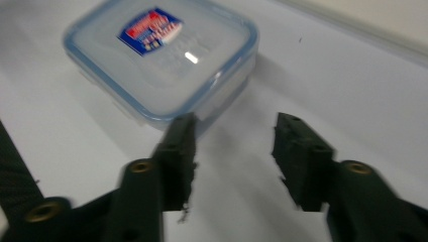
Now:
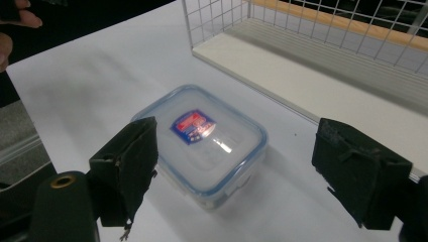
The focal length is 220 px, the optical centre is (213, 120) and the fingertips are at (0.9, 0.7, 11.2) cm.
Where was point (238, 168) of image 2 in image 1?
[213, 82]
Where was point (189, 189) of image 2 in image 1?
[143, 114]
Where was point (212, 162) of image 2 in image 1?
[176, 75]
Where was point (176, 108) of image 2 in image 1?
[127, 9]
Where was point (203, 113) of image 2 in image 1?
[164, 11]
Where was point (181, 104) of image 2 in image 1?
[134, 3]
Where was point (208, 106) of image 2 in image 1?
[172, 1]
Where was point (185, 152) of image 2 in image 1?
[138, 66]
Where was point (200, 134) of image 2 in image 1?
[159, 40]
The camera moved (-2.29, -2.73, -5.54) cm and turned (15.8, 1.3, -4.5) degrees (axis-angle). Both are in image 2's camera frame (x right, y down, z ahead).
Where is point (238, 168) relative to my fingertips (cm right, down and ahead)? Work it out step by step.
Same point in image 1: (213, 82)
Lens distortion: small
With the camera's turn undone = (213, 82) rotated by (-15.8, -1.3, 4.5) degrees = (209, 143)
Disparity in x = 209 - 238 = -29 px
Pixels from centre = 209 - 213 = -4 px
Depth = (focal length * move right - pixels from centre * move ahead) / disparity = (220 * (-2.29) - (-4) * (-5.54)) / (-29) = (-503.8 - 22.16) / (-29) = -525.96 / (-29) = 18.1 cm
Right of the camera = (x - centre x) * depth / focal length = (238 - 213) * 18.1 / 220 = 2.1 cm
Down from the camera = (y - centre y) * depth / focal length = (168 - 120) * 18.1 / 220 = 3.9 cm
Offset = (right, down, depth) - fingertips = (2.1, 3.9, 18.1) - (0.9, 0.7, 11.2) = (1.2, 3.2, 6.9) cm
Between the fingers? no
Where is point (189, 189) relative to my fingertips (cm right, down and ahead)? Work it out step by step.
Same point in image 1: (143, 114)
Lens distortion: small
With the camera's turn undone = (143, 114) rotated by (-15.8, -1.3, 4.5) degrees = (134, 170)
Disparity in x = 134 - 189 = -55 px
Pixels from centre = 134 - 213 = -79 px
Depth = (focal length * move right - pixels from centre * move ahead) / disparity = (220 * (-2.29) - (-79) * (-5.54)) / (-55) = (-503.8 - 437.66) / (-55) = -941.46 / (-55) = 17.1 cm
Right of the camera = (x - centre x) * depth / focal length = (189 - 213) * 17.1 / 220 = -1.9 cm
Down from the camera = (y - centre y) * depth / focal length = (189 - 120) * 17.1 / 220 = 5.4 cm
Offset = (right, down, depth) - fingertips = (-1.9, 5.4, 17.1) - (0.9, 0.7, 11.2) = (-2.8, 4.7, 5.9) cm
Between the fingers? no
